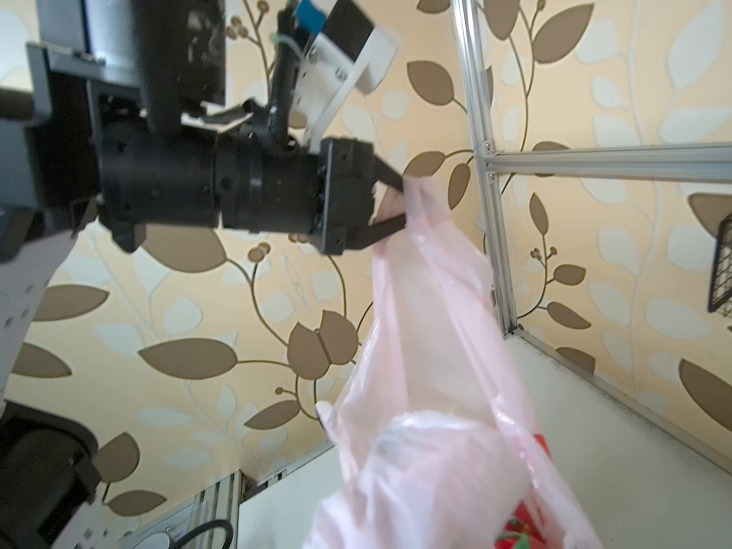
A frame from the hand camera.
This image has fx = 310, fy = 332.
(1) Depth check: which is nearer the camera, point <90, 122> or point <681, 19>?
Solution: point <90, 122>
(2) Along the viewing direction, how far away is point <268, 350> in cm?
Solution: 65.1 centimetres
(3) Need to know if point <572, 303> is further from the camera than point <134, 85>. Return a boolean.
Solution: true
(4) What's the depth to point <547, 201> in cm?
Solution: 55.8 centimetres
(5) Tell me how far it is between point <572, 303> and point <90, 122>. (Unit: cm)
Solution: 71.0 centimetres
(6) What is the distance between the camera and point <165, 327> in cm?
Solution: 58.0 centimetres
